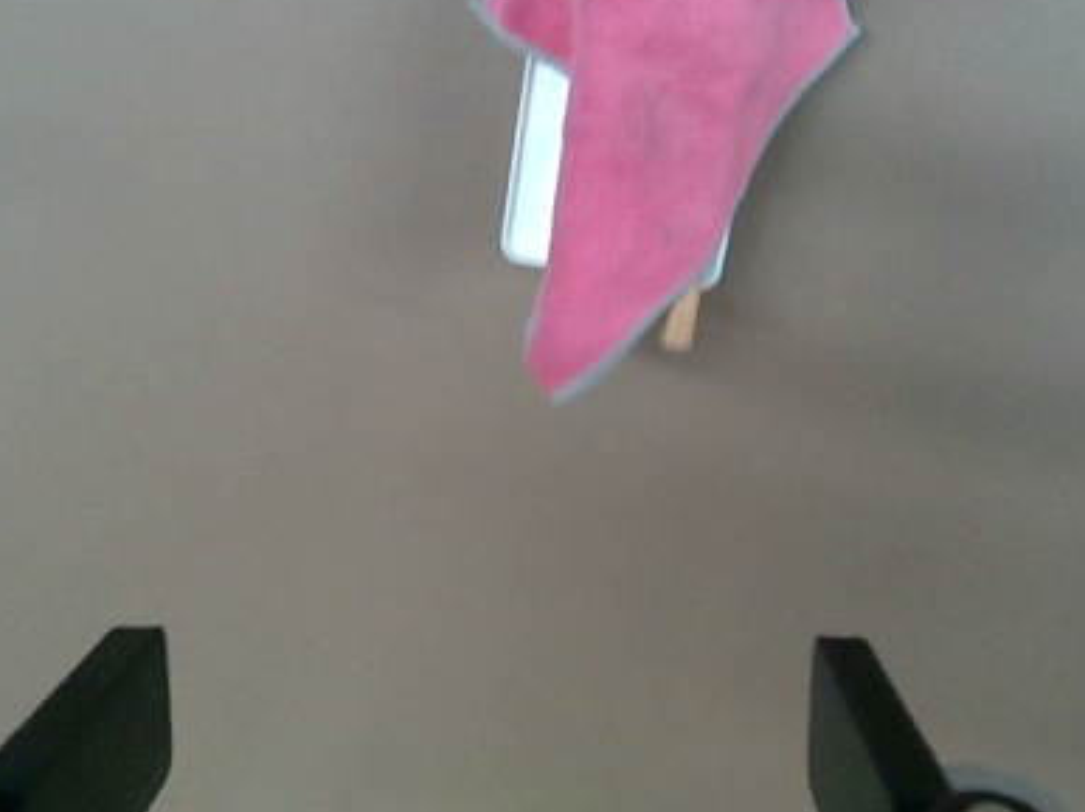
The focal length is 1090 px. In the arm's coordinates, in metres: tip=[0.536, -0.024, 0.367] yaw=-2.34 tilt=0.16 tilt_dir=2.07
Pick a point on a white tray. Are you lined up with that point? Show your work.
White tray: pixel (532, 175)
Where the gripper would land: (567, 290)
Gap right in the image: about -0.022 m
Gap up in the image: about 0.025 m
Image right, in the arm's axes = (cos(yaw), sin(yaw)) = (cos(-2.34), sin(-2.34)) = (-0.696, -0.718)
Image up, in the arm's axes = (-sin(yaw), cos(yaw)) = (0.718, -0.696)
Move = gap right * image right + gap up * image up = -0.022 * (-0.696, -0.718) + 0.025 * (0.718, -0.696) = (0.033, -0.002) m
Goal = tip + move = (0.536, -0.024) + (0.033, -0.002) = (0.569, -0.026) m
Length of the move = sqrt(0.033^2 + (-0.002)^2) = 0.033 m
Lined up (within 0.02 m)? 0.033 >= 0.02, so no
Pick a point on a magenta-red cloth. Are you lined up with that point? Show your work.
Magenta-red cloth: pixel (681, 21)
Where the gripper would land: (567, 290)
Gap right in the image: about 0.041 m
Gap up in the image: about 0.097 m
Image right, in the arm's axes = (cos(yaw), sin(yaw)) = (cos(-2.34), sin(-2.34)) = (-0.696, -0.718)
Image up, in the arm's axes = (-sin(yaw), cos(yaw)) = (0.718, -0.696)
Move = gap right * image right + gap up * image up = 0.041 * (-0.696, -0.718) + 0.097 * (0.718, -0.696) = (0.041, -0.097) m
Goal = tip + move = (0.536, -0.024) + (0.041, -0.097) = (0.577, -0.121) m
Length of the move = sqrt(0.041^2 + (-0.097)^2) = 0.105 m
Lined up (within 0.02 m)? 0.105 >= 0.02, so no
